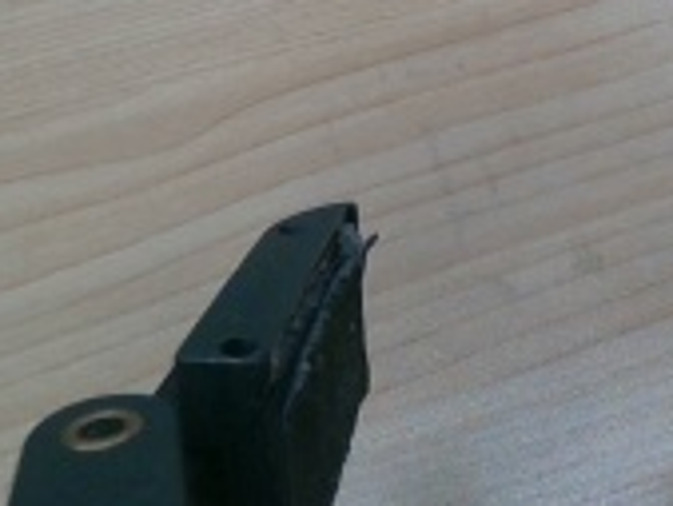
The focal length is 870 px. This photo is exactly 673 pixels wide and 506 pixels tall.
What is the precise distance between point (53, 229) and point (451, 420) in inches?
3.50

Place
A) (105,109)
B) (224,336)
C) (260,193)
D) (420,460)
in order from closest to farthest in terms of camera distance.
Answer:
(224,336)
(420,460)
(260,193)
(105,109)

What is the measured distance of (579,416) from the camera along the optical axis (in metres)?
0.139

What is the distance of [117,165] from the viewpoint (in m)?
0.187

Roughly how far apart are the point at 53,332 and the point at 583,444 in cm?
9.7

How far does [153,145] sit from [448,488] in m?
0.095

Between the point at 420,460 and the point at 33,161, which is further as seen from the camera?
the point at 33,161

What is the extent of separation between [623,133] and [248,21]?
89mm

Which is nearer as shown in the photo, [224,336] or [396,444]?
[224,336]

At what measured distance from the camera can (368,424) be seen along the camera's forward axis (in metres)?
0.146

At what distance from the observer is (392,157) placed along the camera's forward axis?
0.173 metres

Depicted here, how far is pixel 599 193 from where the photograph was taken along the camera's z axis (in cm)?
15.9

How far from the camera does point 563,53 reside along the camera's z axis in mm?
178

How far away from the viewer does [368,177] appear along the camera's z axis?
0.565 feet

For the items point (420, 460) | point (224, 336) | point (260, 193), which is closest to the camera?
point (224, 336)

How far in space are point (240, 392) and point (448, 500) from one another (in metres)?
0.074

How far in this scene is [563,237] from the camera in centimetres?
15.6

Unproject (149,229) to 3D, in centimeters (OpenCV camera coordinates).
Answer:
(-3.5, -0.5, 17.6)

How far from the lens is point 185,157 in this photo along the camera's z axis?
0.604 ft

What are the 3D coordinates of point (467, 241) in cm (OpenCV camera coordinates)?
(2.5, -0.2, 16.0)

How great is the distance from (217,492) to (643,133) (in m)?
0.121

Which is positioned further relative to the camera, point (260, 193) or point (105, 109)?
point (105, 109)

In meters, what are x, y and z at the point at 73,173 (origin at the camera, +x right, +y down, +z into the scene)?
(-0.052, -0.017, 0.188)
